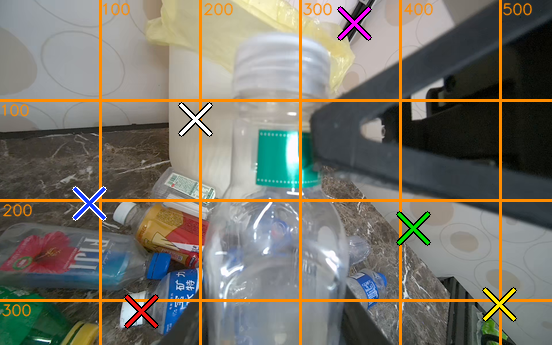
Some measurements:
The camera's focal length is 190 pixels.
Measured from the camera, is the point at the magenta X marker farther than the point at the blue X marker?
Yes

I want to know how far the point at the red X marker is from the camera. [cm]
21.3 centimeters

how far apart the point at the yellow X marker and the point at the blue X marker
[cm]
97.1 centimeters

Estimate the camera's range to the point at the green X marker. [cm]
63.2 centimeters

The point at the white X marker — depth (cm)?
27.3 centimeters

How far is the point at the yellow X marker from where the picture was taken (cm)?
52.4 centimeters

